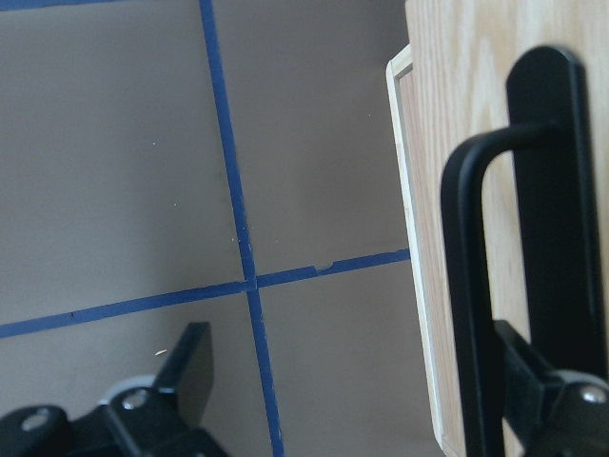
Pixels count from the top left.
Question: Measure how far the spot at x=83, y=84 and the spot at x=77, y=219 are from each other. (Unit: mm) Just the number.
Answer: 101

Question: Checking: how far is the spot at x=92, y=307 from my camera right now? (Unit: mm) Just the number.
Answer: 340

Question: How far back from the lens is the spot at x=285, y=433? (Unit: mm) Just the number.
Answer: 373

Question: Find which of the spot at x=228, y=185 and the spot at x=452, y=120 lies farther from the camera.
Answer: spot at x=228, y=185

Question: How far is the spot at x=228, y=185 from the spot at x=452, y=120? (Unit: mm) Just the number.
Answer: 186

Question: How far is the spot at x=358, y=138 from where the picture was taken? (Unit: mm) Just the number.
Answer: 367

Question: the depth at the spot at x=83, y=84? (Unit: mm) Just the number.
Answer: 329

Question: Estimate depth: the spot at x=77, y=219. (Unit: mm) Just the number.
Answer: 335

